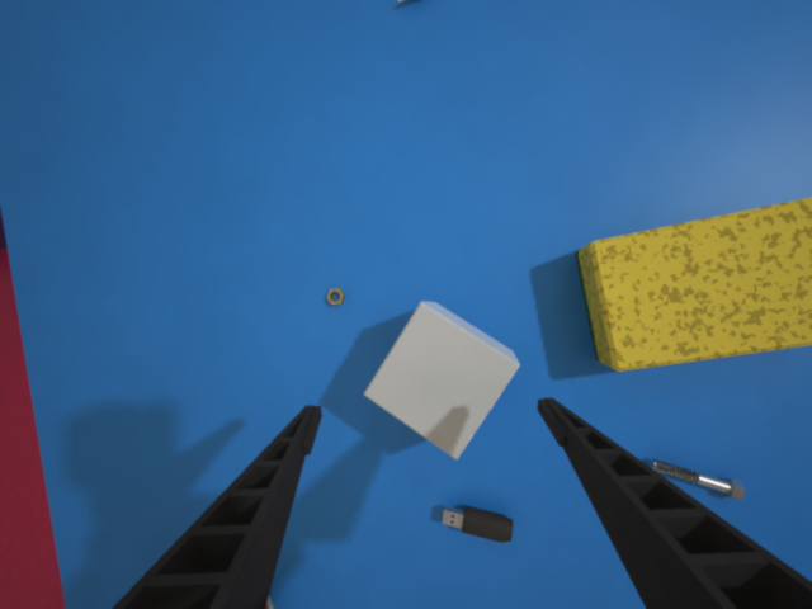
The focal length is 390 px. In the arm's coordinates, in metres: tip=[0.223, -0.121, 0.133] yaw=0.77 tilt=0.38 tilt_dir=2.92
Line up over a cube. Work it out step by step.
Cube: at (442, 377)
Spot straight below the gripper: (443, 381)
Offset right in the picture: about -0.001 m
Offset up in the picture: about 0.002 m
Picture right, in the arm's axes = (cos(yaw), sin(yaw)) = (cos(0.77), sin(0.77)) = (0.718, 0.696)
Picture up, in the arm's axes = (-sin(yaw), cos(yaw)) = (-0.696, 0.718)
Move = offset right * picture right + offset up * picture up = -0.001 * (0.718, 0.696) + 0.002 * (-0.696, 0.718) = (-0.002, 0.001) m
Target = tip + move = (0.223, -0.121) + (-0.002, 0.001) = (0.221, -0.120) m
Length of the move = sqrt((-0.002)^2 + 0.001^2) = 0.002 m
Already lined up (within 0.02 m)? 0.002 < 0.02, so yes
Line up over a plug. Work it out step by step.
Plug: at (480, 523)
Spot straight below the gripper: (443, 381)
Offset right in the picture: about 0.013 m
Offset up in the picture: about -0.090 m
Picture right, in the arm's axes = (cos(yaw), sin(yaw)) = (cos(0.77), sin(0.77)) = (0.718, 0.696)
Picture up, in the arm's axes = (-sin(yaw), cos(yaw)) = (-0.696, 0.718)
Move = offset right * picture right + offset up * picture up = 0.013 * (0.718, 0.696) + (-0.090) * (-0.696, 0.718) = (0.072, -0.056) m
Target = tip + move = (0.223, -0.121) + (0.072, -0.056) = (0.295, -0.177) m
Length of the move = sqrt(0.072^2 + (-0.056)^2) = 0.091 m
Already lined up (within 0.02 m)? 0.091 >= 0.02, so no
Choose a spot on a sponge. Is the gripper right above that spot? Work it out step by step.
Sponge: at (700, 288)
Spot straight below the gripper: (443, 381)
Offset right in the picture: about 0.117 m
Offset up in the picture: about 0.039 m
Picture right, in the arm's axes = (cos(yaw), sin(yaw)) = (cos(0.77), sin(0.77)) = (0.718, 0.696)
Picture up, in the arm's axes = (-sin(yaw), cos(yaw)) = (-0.696, 0.718)
Move = offset right * picture right + offset up * picture up = 0.117 * (0.718, 0.696) + 0.039 * (-0.696, 0.718) = (0.057, 0.109) m
Target = tip + move = (0.223, -0.121) + (0.057, 0.109) = (0.280, -0.012) m
Length of the move = sqrt(0.057^2 + 0.109^2) = 0.123 m
Lined up (within 0.02 m)? 0.123 >= 0.02, so no
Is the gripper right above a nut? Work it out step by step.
Nut: at (331, 296)
Spot straight below the gripper: (443, 381)
Offset right in the picture: about -0.076 m
Offset up in the picture: about 0.043 m
Picture right, in the arm's axes = (cos(yaw), sin(yaw)) = (cos(0.77), sin(0.77)) = (0.718, 0.696)
Picture up, in the arm's axes = (-sin(yaw), cos(yaw)) = (-0.696, 0.718)
Move = offset right * picture right + offset up * picture up = -0.076 * (0.718, 0.696) + 0.043 * (-0.696, 0.718) = (-0.084, -0.022) m
Target = tip + move = (0.223, -0.121) + (-0.084, -0.022) = (0.139, -0.143) m
Length of the move = sqrt((-0.084)^2 + (-0.022)^2) = 0.087 m
Lined up (within 0.02 m)? 0.087 >= 0.02, so no
